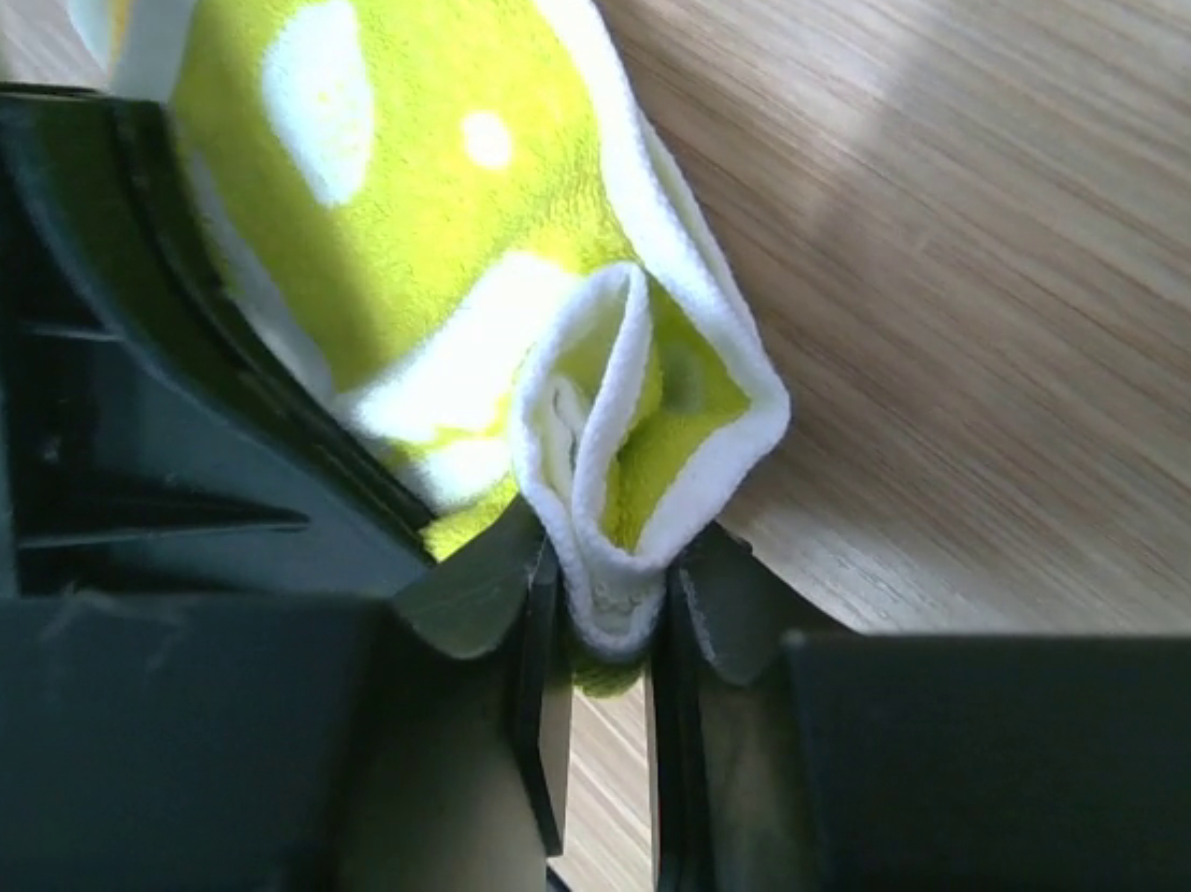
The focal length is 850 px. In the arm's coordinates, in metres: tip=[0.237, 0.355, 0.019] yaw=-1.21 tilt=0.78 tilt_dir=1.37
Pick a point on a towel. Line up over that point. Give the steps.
Towel: pixel (454, 224)
Spot straight below the gripper: (641, 456)
Offset right in the picture ≈ -0.029 m
Offset up in the picture ≈ 0.042 m
Picture right, in the arm's axes = (cos(yaw), sin(yaw)) = (cos(-1.21), sin(-1.21)) = (0.353, -0.936)
Picture up, in the arm's axes = (-sin(yaw), cos(yaw)) = (0.936, 0.353)
Move = offset right × picture right + offset up × picture up = -0.029 × (0.353, -0.936) + 0.042 × (0.936, 0.353) = (0.029, 0.042) m
Goal = tip + move = (0.237, 0.355) + (0.029, 0.042) = (0.266, 0.397) m
Length of the move = √(0.029² + 0.042²) = 0.051 m
Lined up to begin with (within 0.02 m)? 0.051 ≥ 0.02, so no
